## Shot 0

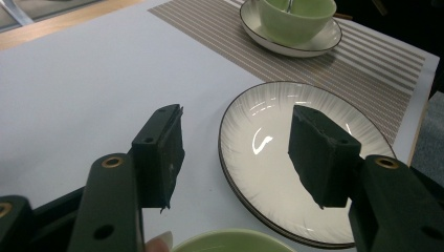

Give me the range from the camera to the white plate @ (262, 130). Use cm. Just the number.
26.2
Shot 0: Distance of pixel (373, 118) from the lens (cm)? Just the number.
31.5
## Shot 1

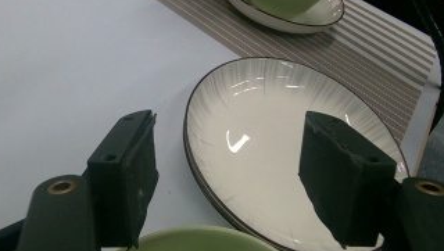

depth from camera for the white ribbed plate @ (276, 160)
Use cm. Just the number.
25.2
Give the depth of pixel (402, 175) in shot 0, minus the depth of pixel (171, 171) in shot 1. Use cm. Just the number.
-16.6
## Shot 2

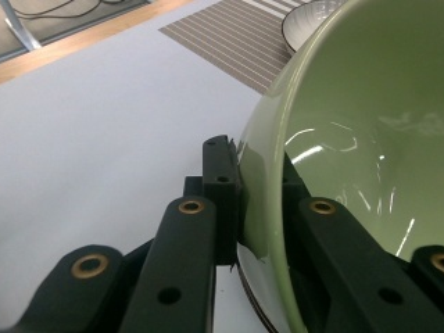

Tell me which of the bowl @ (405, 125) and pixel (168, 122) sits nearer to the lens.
bowl @ (405, 125)
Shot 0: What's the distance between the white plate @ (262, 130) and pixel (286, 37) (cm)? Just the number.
18.1
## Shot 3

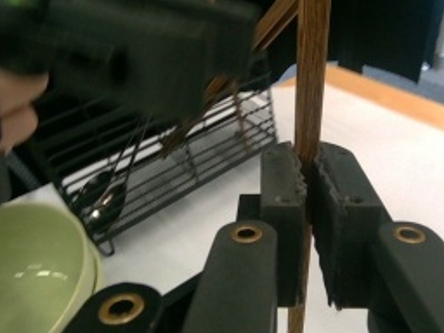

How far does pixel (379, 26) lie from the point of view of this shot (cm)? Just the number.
136.1
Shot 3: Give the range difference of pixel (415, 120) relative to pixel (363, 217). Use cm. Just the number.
35.7
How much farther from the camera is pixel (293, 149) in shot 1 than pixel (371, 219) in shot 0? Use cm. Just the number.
20.0
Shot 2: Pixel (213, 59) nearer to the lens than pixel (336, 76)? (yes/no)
No.
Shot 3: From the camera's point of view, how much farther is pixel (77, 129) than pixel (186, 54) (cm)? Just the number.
19.1
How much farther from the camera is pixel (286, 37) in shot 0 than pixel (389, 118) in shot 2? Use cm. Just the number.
23.2
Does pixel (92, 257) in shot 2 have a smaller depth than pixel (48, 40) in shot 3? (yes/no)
Yes.
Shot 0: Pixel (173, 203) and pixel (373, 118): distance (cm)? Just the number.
28.9
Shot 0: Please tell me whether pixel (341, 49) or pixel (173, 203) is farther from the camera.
pixel (341, 49)
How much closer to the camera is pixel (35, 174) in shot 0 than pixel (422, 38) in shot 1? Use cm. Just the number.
27.3
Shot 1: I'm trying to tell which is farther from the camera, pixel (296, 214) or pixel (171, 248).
pixel (296, 214)
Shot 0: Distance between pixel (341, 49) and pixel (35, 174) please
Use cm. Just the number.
47.8
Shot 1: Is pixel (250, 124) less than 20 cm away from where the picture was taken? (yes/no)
No.
